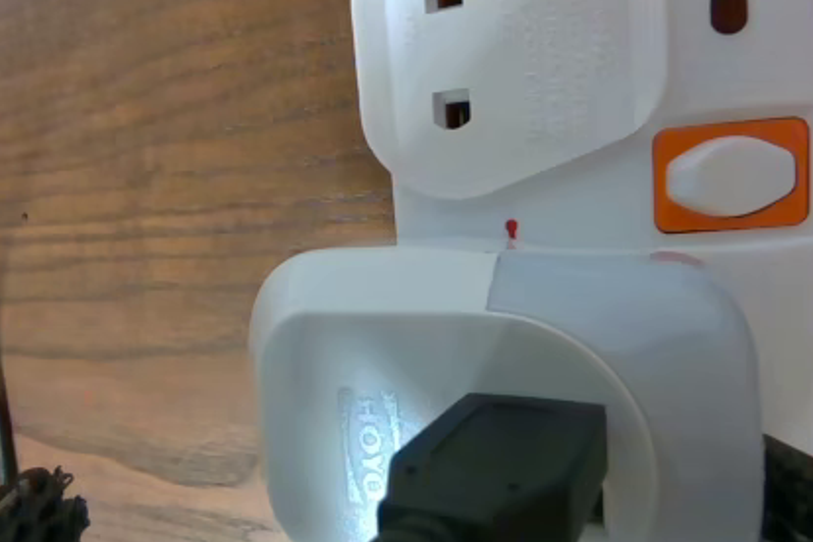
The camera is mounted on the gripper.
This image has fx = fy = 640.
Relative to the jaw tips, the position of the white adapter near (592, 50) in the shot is higher.
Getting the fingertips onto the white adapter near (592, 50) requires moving 3 cm right, 6 cm up and 3 cm forward.
